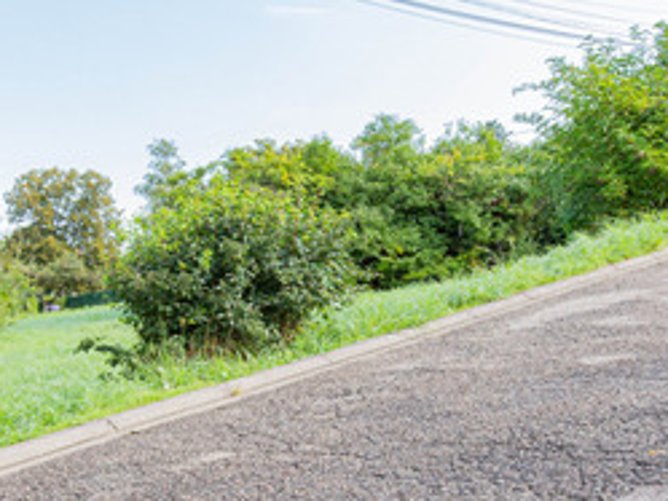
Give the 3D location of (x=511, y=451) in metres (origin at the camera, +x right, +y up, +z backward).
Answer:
(0.73, -0.87, -3.56)

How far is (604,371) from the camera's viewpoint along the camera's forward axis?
4.74 meters

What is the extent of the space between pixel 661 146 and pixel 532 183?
321 centimetres

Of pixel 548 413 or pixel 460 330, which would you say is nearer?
pixel 548 413

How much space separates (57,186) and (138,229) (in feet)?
175

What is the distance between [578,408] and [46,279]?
42.1 m

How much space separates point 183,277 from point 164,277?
0.16 metres

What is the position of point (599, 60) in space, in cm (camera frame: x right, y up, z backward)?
(386, 281, -1346)

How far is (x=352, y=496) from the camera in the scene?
3.24 meters

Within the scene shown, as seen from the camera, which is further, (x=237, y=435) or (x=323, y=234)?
(x=323, y=234)

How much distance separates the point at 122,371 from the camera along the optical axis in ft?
21.0

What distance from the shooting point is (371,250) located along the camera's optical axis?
1442 cm

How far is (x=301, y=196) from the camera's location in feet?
26.8

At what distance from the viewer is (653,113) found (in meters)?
13.1

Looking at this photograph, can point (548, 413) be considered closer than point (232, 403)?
Yes

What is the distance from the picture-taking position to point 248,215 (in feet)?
22.7

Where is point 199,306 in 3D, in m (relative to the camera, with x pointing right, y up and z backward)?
(-1.14, -0.47, -6.52)

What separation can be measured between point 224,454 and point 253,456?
0.19 metres

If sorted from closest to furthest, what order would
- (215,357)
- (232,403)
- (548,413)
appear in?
(548,413) < (232,403) < (215,357)

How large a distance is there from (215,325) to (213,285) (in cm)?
34

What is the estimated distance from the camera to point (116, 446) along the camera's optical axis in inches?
173

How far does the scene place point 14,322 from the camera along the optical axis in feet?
69.0

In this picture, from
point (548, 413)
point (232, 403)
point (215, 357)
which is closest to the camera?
point (548, 413)
